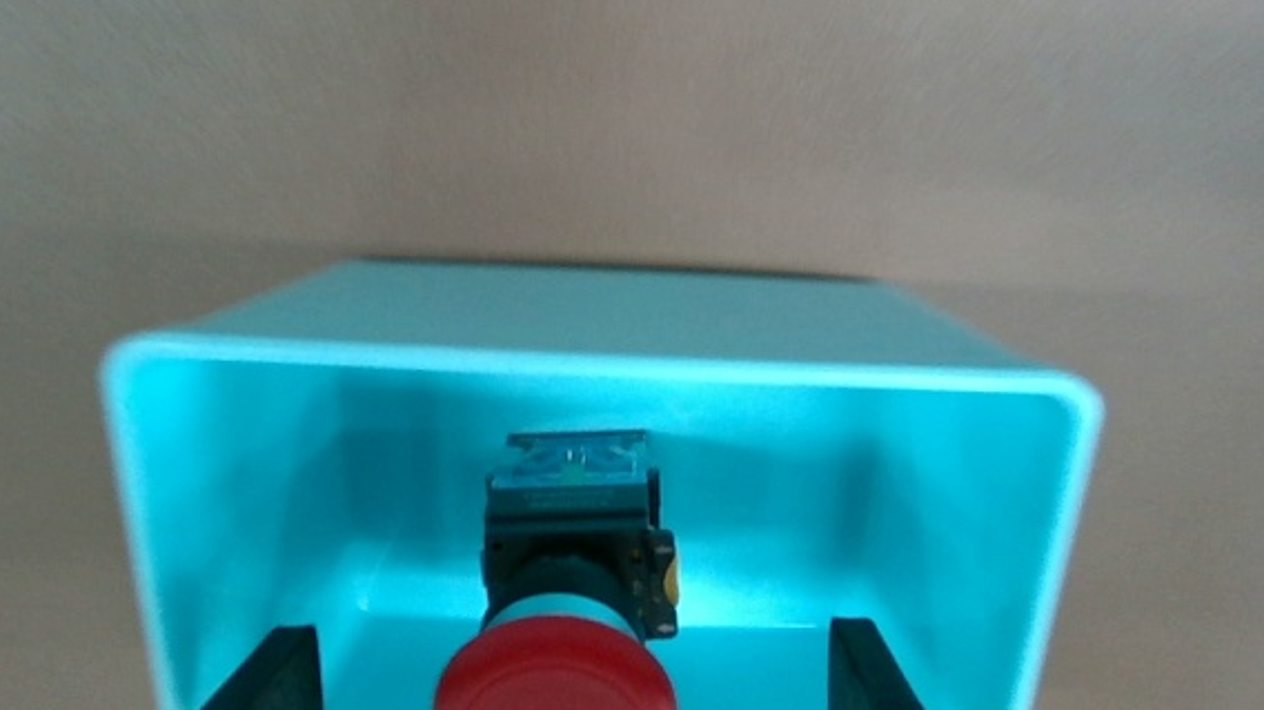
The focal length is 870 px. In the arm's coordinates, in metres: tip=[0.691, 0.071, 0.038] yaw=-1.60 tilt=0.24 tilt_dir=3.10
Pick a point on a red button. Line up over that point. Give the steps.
Red button: pixel (555, 708)
Going straight down, the gripper lands at: (580, 642)
Error right in the image: about -0.001 m
Error up in the image: about 0.015 m (as if seen from straight overhead; perspective puts the point's pixel below the landing spot)
Image right, in the arm's axes = (cos(yaw), sin(yaw)) = (cos(-1.60), sin(-1.60)) = (-0.029, -1.000)
Image up, in the arm's axes = (-sin(yaw), cos(yaw)) = (1.000, -0.029)
Move = error right * image right + error up * image up = -0.001 * (-0.029, -1.000) + 0.015 * (1.000, -0.029) = (0.015, 0.001) m
New position = tip + move = (0.691, 0.071) + (0.015, 0.001) = (0.706, 0.072) m
Length of the move = sqrt(0.015^2 + 0.001^2) = 0.015 m
Lined up before the move (within 0.02 m)? 0.015 < 0.02, so yes
